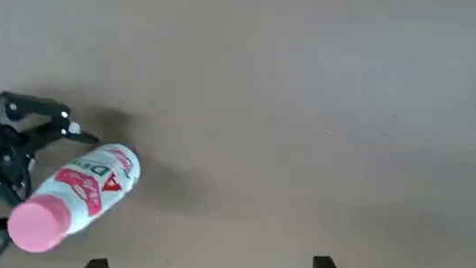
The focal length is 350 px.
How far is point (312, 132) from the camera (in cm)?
44.8
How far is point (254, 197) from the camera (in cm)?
45.9
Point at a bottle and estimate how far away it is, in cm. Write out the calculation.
Pixel: (90, 184)
Opposite edges: (56, 173), (92, 221)
Apparent size = √((92 - 56)² + (221 - 173)²) = 60 px
Physical size ≈ 5.4 cm
Distance from the camera = focal length × physical size / apparent size = 350 × 5.4 / 60 = 31.5 cm
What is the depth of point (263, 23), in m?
0.429
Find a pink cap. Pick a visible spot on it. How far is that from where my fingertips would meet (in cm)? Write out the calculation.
Where the fingertips would meet: at (214, 260), depth ≈ 15.6 cm
Pink cap: at (38, 224), depth ≈ 26.1 cm
Forward = object depth - fingertip depth = 26.1 - 15.6 = 10.5 cm
Right of the fingertips ≈ -13.9 cm
Down from the fingertips ≈ 1.0 cm
Straight-line distance = √(forward² + right² + down²) = √(10.5² + (-13.9)² + 1.0²) = 17.4 cm
